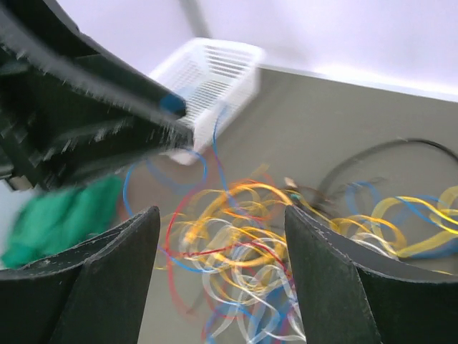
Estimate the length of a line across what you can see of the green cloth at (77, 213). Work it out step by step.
Actual size ≈ 24.2 cm
Endpoints: (8, 239), (117, 199)
Size in the image = √((117 − 8)² + (239 − 199)²) = 116 px
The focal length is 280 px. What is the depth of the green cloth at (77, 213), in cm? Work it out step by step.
Distance from the camera = focal length × actual size ÷ size in the image = 280 × 24.2 ÷ 116 = 58.4 cm
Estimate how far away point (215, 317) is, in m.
0.440
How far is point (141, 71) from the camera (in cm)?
76.7
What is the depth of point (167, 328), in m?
0.455
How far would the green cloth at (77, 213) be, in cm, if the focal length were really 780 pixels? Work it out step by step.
Distance from the camera = focal length × actual size ÷ size in the image = 780 × 24.2 ÷ 116 = 162.7 cm
